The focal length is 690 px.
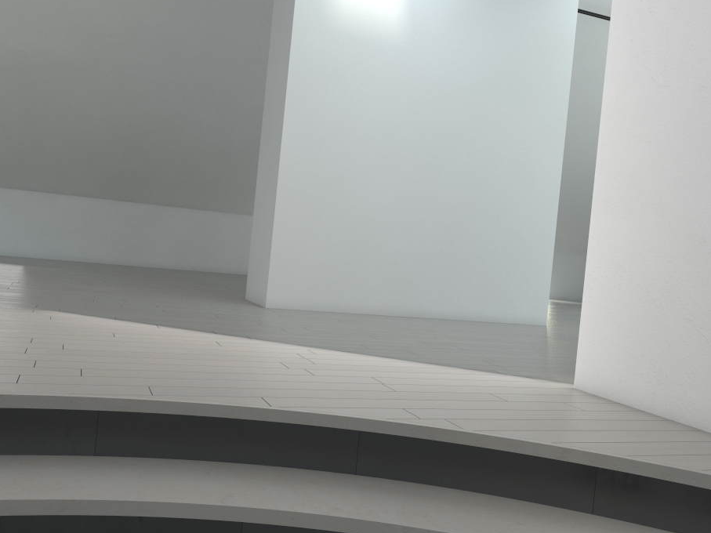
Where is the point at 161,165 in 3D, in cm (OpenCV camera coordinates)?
(-263, -136, 931)

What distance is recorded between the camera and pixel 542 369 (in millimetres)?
3545

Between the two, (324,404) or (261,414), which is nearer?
(261,414)

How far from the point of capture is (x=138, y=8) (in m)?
7.26

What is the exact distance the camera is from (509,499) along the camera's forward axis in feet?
6.68

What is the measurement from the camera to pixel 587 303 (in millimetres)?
3032

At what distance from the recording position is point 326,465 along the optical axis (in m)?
2.12

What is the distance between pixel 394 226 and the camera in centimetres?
580

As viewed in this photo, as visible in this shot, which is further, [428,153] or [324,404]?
[428,153]

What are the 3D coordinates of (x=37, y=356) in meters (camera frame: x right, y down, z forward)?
(-1.18, 0.33, 2.55)

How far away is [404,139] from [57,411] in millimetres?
4265

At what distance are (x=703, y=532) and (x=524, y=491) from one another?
0.47 m

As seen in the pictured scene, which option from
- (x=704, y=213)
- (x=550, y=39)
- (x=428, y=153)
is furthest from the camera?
(x=550, y=39)

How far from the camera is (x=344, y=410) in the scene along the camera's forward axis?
86.2 inches

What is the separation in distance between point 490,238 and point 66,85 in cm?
524

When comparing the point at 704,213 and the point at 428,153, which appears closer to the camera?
the point at 704,213

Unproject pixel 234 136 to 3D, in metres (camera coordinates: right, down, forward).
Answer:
(-1.58, -1.70, 9.06)

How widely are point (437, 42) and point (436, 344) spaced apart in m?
2.91

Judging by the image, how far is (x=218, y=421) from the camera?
2.10m

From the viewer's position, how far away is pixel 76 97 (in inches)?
320

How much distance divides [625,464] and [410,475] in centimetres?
61

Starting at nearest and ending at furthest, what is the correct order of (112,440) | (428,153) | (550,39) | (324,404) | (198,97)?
(112,440), (324,404), (428,153), (550,39), (198,97)

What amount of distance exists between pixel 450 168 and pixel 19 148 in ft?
18.9
